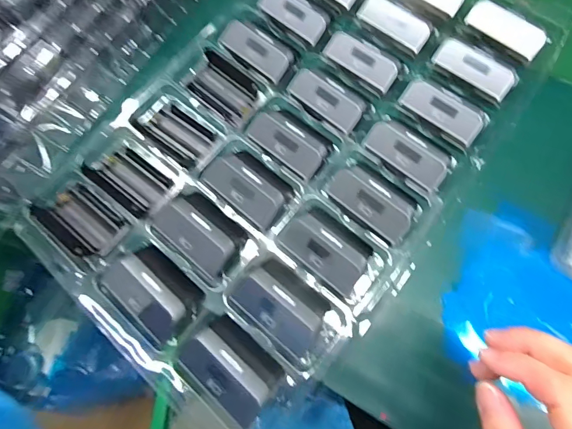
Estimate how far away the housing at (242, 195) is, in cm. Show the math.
Opposite edges: (212, 160), (279, 217)
Real size ≈ 7.7 cm
Size in pixels = √((279 - 212)² + (217 - 160)²) = 88 px
Focal length ≈ 390 px
Distance from the camera = focal length · real size / size in pixels = 390 · 7.7 / 88 = 34.1 cm
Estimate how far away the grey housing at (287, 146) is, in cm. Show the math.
Opposite edges: (254, 117), (321, 167)
Real size ≈ 7.8 cm
Size in pixels = √((321 - 254)² + (167 - 117)²) = 84 px
Distance from the camera = focal length · real size / size in pixels = 390 · 7.8 / 84 = 36.2 cm
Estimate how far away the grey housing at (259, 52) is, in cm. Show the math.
Opposite edges: (225, 29), (287, 70)
Real size ≈ 7.6 cm
Size in pixels = √((287 - 225)² + (70 - 29)²) = 74 px
Distance from the camera = focal length · real size / size in pixels = 390 · 7.6 / 74 = 40.1 cm
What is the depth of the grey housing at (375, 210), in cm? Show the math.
Opposite edges: (334, 174), (409, 231)
Real size ≈ 8.1 cm
Size in pixels = √((409 - 334)² + (231 - 174)²) = 94 px
Distance from the camera = focal length · real size / size in pixels = 390 · 8.1 / 94 = 33.6 cm
